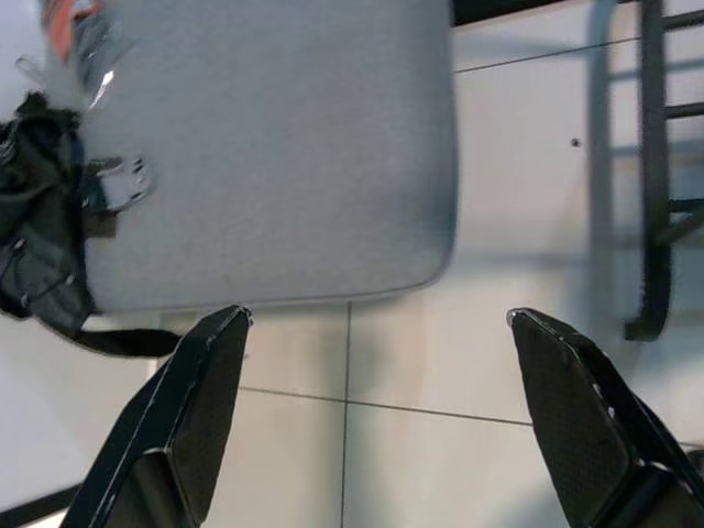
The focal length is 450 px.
(1) Determine the distance from pixel (178, 186) to the grey tray at (275, 143). (in centimetres)
Solution: 14.0 cm
(2) Compute the depth difference, pixel (640, 18) minus the grey tray at (275, 143). (in centimetres)
Solution: 11.1 cm
(3) What is the depth value of pixel (607, 440) in centimetres?
Solution: 7.4 cm
(4) Compared to pixel (586, 410), how much farther from the lens is pixel (371, 431) in centimetres?
Solution: 71.1 cm
(5) Quick sanity check: pixel (178, 186) more than 100 cm out from the camera?
Solution: no
